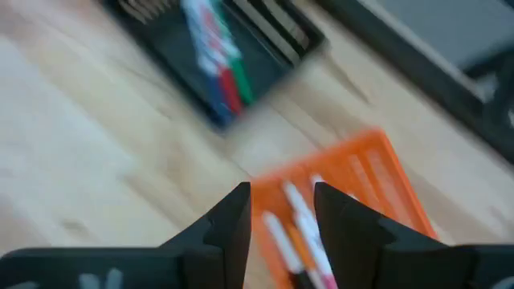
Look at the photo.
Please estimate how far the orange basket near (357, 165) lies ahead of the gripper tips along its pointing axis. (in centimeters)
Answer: 10.6 centimeters
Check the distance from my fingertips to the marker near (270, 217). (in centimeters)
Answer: 11.7 centimeters
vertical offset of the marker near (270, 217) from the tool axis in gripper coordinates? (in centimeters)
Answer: 7.7 centimeters down
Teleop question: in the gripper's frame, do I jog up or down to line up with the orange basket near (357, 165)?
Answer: down
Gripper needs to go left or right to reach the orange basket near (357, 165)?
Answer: right
